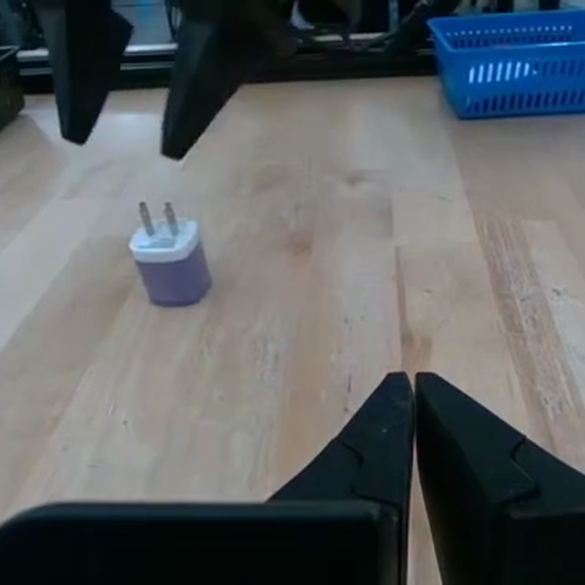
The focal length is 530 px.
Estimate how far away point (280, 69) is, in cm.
52.4
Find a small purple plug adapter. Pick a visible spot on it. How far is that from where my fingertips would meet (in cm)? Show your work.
Where the fingertips would meet: at (407, 390), depth ~ 11.0 cm
Small purple plug adapter: at (171, 264), depth ~ 24.6 cm
Forward = object depth - fingertip depth = 24.6 - 11.0 = 13.6 cm
Right of the fingertips ~ -9.8 cm
Down from the fingertips ~ -3.5 cm
Total distance = sqrt(forward**2 + right**2 + down**2) = sqrt(13.6**2 + (-9.8)**2 + (-3.5)**2) = 17.1 cm
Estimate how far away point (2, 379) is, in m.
0.230
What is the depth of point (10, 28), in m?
3.700
